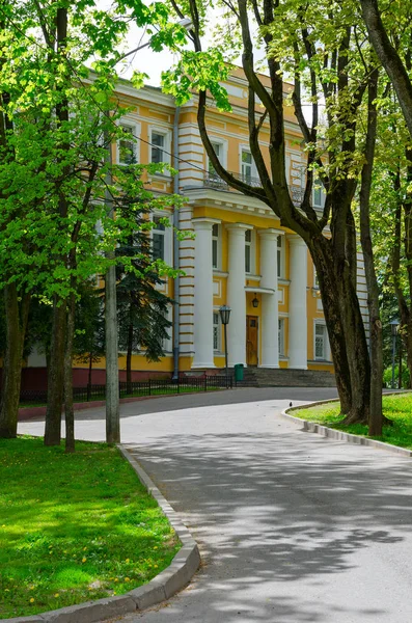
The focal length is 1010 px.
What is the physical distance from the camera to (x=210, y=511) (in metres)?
12.4

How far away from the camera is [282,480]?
49.3 feet

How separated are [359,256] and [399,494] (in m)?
53.0

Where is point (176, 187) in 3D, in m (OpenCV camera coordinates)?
(-1.45, -6.19, 50.34)

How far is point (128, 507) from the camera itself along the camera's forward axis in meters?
12.1

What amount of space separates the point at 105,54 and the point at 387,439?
1011 centimetres

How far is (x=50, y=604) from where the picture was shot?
23.5ft

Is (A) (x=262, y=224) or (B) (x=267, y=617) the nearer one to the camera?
(B) (x=267, y=617)

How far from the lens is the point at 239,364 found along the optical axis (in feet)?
157

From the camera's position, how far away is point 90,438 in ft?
80.1

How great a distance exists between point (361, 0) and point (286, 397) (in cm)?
2364

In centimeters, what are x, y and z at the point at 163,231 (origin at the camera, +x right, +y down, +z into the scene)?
(-214, -404, 5075)

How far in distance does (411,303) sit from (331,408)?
8593mm

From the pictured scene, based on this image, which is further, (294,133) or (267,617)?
(294,133)

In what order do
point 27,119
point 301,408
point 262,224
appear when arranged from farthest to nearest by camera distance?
point 262,224
point 301,408
point 27,119

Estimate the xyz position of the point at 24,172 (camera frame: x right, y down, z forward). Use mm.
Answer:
(-3301, -2518, 18344)

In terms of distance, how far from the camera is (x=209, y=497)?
13578 mm

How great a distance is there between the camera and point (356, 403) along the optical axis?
2448cm

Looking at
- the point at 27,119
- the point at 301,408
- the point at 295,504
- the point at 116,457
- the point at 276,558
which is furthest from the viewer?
the point at 301,408

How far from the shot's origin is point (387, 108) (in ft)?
82.3

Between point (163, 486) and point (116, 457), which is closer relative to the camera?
point (163, 486)

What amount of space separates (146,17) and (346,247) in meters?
12.7

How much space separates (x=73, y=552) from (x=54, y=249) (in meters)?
10.9
